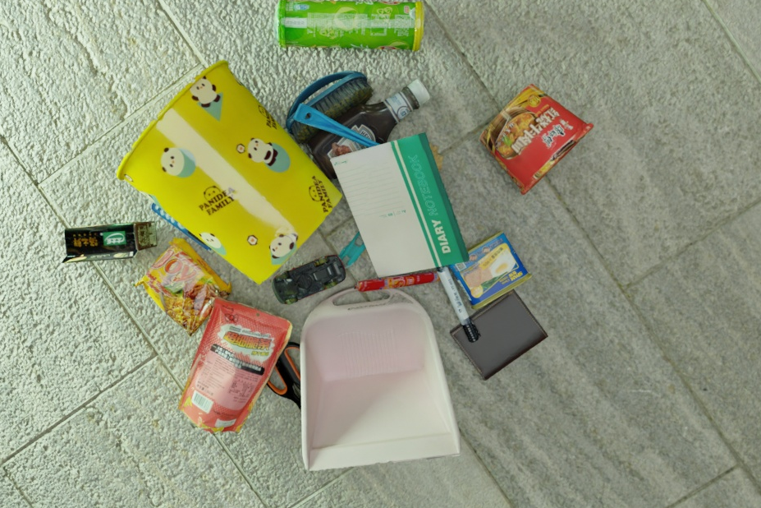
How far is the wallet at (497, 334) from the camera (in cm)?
118.1
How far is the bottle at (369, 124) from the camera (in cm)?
114.0
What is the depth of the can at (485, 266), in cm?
115.4
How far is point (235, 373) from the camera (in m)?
1.131
